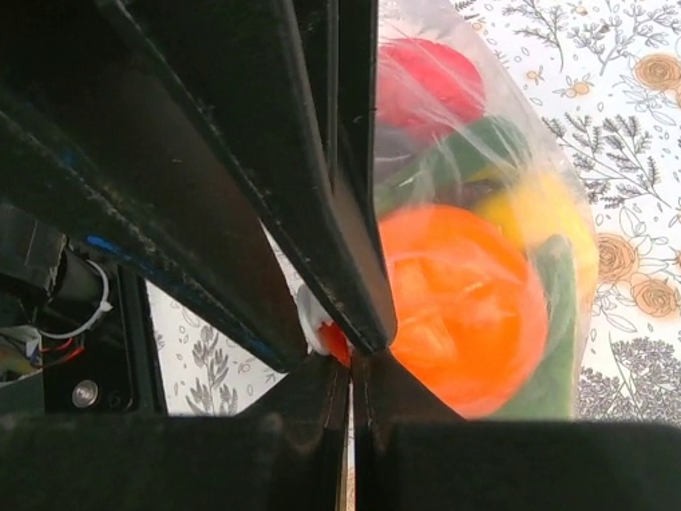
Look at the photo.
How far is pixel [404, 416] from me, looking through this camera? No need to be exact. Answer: Approx. 8 cm
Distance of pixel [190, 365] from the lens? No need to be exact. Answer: Approx. 39 cm
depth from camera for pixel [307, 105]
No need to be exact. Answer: Approx. 7 cm
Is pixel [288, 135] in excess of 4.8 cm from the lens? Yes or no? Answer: Yes
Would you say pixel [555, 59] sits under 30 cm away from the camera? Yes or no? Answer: No
